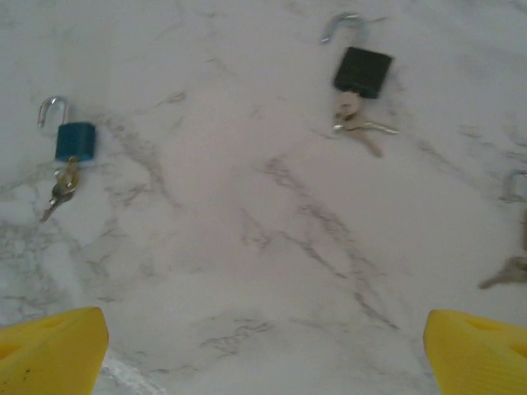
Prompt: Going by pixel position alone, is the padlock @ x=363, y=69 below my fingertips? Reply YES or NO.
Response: NO.

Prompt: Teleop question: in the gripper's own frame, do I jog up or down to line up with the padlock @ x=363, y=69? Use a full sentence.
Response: For pointing at the padlock @ x=363, y=69, the required vertical shift in the gripper's frame is up.

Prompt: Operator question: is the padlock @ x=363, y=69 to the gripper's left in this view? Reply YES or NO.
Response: NO

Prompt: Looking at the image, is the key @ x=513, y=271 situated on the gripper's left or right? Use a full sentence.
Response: The side of the gripper that the key @ x=513, y=271 is on is the right.

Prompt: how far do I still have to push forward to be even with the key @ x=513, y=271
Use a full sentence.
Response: In the pointing direction, the distance still to close between the jaws and the key @ x=513, y=271 is 8.3 centimeters.

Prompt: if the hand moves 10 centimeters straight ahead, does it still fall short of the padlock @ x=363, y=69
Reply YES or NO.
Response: YES

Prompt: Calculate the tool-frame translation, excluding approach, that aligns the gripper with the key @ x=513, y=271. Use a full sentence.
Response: Aligning the claw with the key @ x=513, y=271 in the gripper frame takes 14.3 centimeters to the right and 4.3 centimeters down.

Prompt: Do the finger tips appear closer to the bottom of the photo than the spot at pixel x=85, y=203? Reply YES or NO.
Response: YES.

